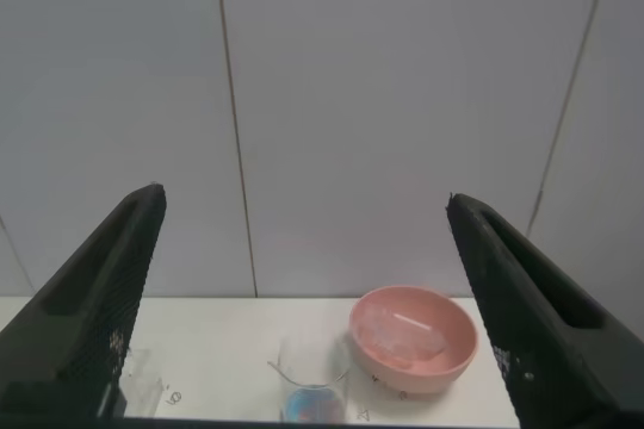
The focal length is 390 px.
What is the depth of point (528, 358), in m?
0.082
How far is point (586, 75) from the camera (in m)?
0.440
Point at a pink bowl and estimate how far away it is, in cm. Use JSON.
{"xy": [426, 375], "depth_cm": 40.5}
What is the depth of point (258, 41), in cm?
45.0
